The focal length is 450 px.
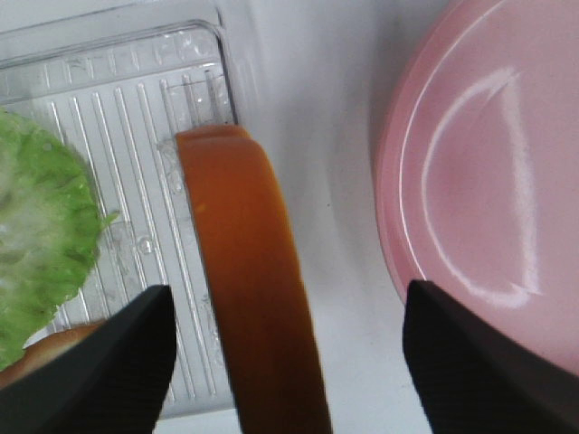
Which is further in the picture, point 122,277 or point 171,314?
point 122,277

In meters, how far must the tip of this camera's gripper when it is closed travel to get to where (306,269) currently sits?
0.102

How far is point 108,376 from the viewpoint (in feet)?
0.259

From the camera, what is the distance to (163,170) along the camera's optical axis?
21.6 centimetres

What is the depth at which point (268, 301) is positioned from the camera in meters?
0.085

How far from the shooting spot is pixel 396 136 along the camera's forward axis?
19.4 cm

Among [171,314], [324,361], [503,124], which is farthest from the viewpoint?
[324,361]

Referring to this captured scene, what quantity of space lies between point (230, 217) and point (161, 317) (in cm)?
3.8

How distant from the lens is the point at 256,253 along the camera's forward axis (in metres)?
0.085

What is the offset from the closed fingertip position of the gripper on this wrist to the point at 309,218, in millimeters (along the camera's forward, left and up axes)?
(97, -11, 21)

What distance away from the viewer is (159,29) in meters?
0.208

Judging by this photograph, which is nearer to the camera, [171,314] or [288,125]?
[171,314]

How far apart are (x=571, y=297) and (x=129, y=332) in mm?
209

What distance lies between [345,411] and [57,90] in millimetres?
213

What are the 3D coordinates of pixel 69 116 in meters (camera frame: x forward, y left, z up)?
(0.214, 0.104, 0.039)

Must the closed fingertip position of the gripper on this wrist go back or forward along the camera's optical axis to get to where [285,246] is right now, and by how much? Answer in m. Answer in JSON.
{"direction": "back", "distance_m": 0.032}

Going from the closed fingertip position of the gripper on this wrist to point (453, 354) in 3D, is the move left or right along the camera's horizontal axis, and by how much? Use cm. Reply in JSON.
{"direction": "right", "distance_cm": 3.4}

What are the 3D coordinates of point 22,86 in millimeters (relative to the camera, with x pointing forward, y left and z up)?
(212, 125, 52)

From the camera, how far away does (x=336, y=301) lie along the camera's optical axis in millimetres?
224

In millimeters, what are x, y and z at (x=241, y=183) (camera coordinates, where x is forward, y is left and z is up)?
(89, 9, 3)

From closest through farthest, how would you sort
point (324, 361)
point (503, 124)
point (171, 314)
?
point (171, 314) < point (503, 124) < point (324, 361)

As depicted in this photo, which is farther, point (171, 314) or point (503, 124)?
point (503, 124)

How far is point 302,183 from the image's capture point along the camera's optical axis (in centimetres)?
21.6

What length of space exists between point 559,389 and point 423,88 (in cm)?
14.8

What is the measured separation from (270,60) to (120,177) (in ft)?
0.299

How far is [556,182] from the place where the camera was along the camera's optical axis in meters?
0.208

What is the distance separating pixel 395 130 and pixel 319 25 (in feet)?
0.199
